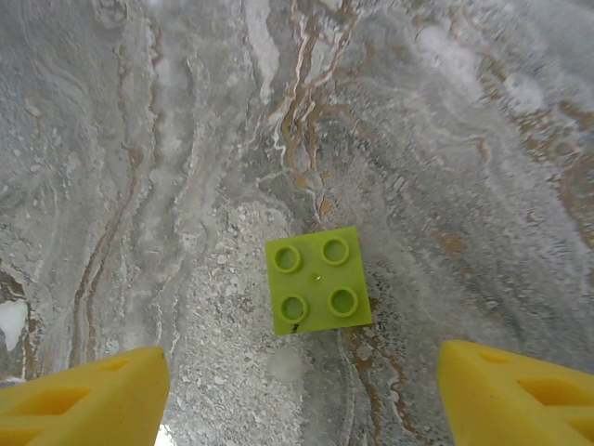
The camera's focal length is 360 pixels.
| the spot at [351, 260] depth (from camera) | 117 mm. |
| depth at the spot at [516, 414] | 62 mm. |
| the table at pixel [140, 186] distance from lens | 162 mm. |
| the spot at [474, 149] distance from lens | 136 mm. |
